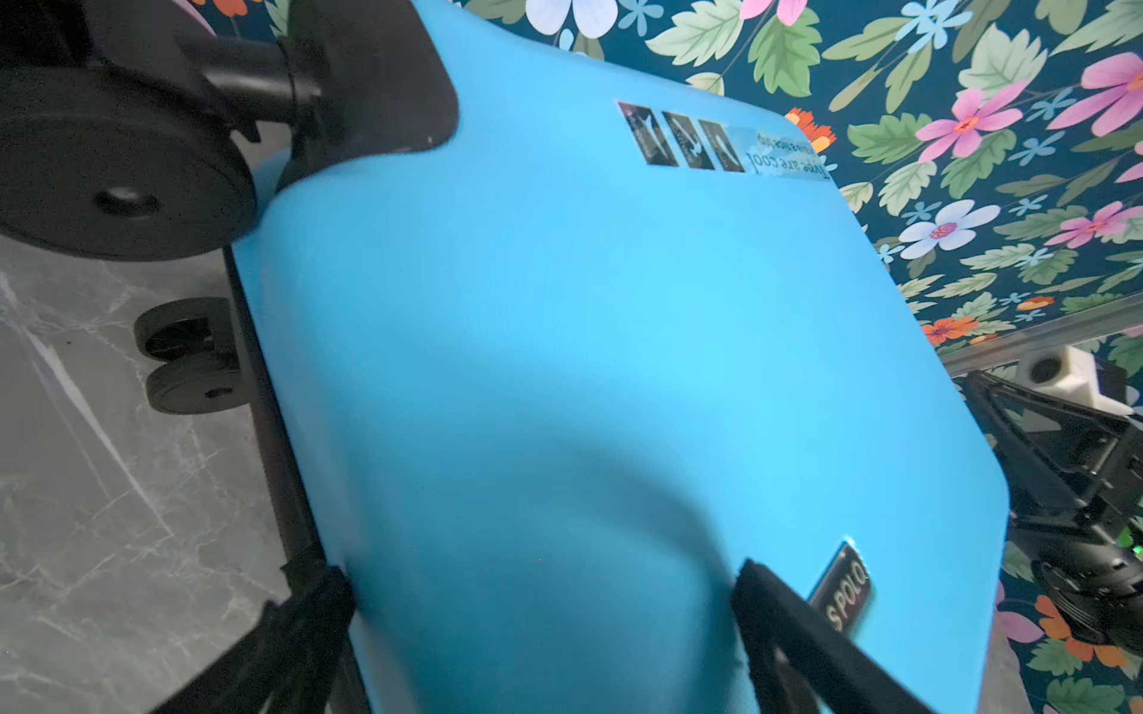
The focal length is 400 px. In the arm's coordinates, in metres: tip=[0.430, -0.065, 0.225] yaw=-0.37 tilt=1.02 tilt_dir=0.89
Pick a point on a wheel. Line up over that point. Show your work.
Wheel: pixel (125, 174)
Going straight down, the gripper lands at: (546, 591)
Error right in the image ≈ -0.111 m
Error up in the image ≈ 0.086 m
Image right, in the arm's axes = (cos(yaw), sin(yaw)) = (cos(-0.37), sin(-0.37)) = (0.932, -0.362)
Image up, in the arm's axes = (-sin(yaw), cos(yaw)) = (0.362, 0.932)
Move = error right × image right + error up × image up = -0.111 × (0.932, -0.362) + 0.086 × (0.362, 0.932) = (-0.072, 0.120) m
New position = tip + move = (0.430, -0.065) + (-0.072, 0.120) = (0.358, 0.055) m
Distance to move = √((-0.072)² + 0.120²) = 0.140 m
Lined up before moving (within 0.02 m)? 0.140 ≥ 0.02, so no
